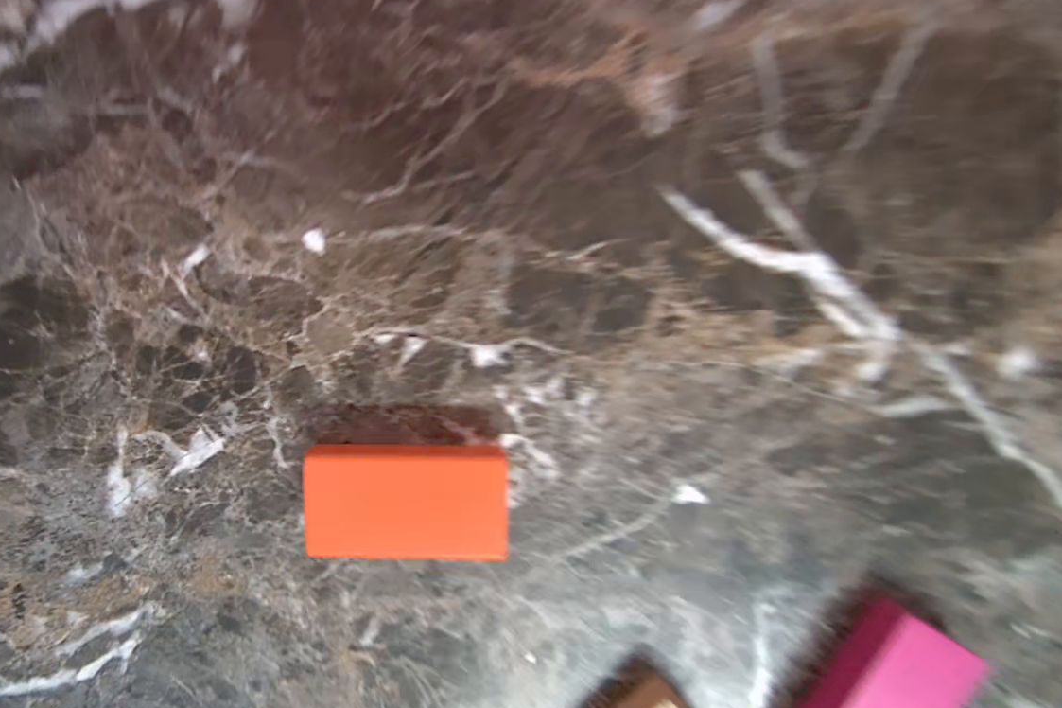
Could you tell me whether the orange building block at <393, 501> would fit into a gap 0.05 m wide? yep
How big is the orange building block at <393, 501> along its longest side? I need it in m. ~0.059 m
Can you tell how far the magenta block at <904, 678> is from the camera? I need it in m. ~0.187 m
